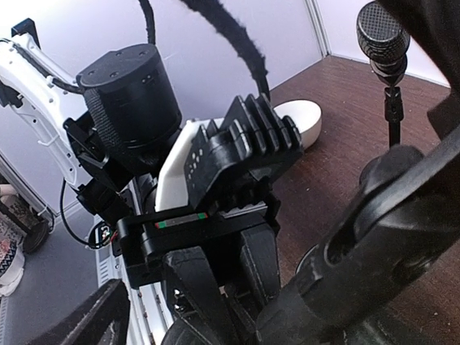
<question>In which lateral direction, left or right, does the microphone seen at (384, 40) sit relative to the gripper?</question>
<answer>right</answer>
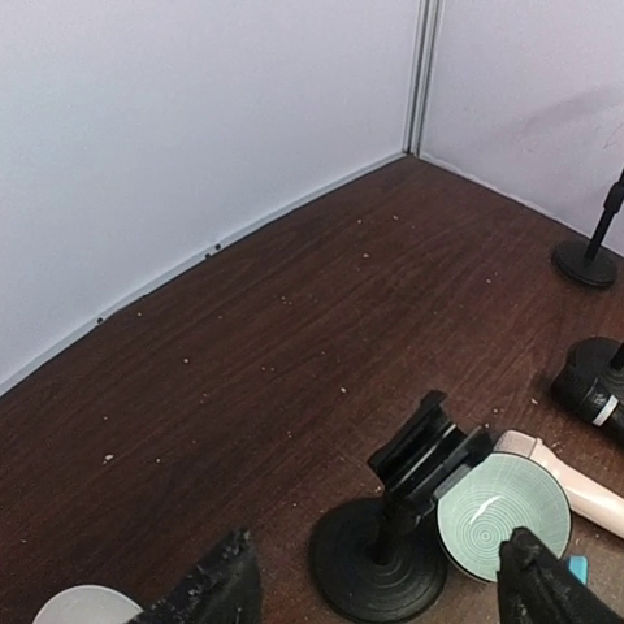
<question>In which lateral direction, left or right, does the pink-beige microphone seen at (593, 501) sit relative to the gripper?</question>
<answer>right</answer>
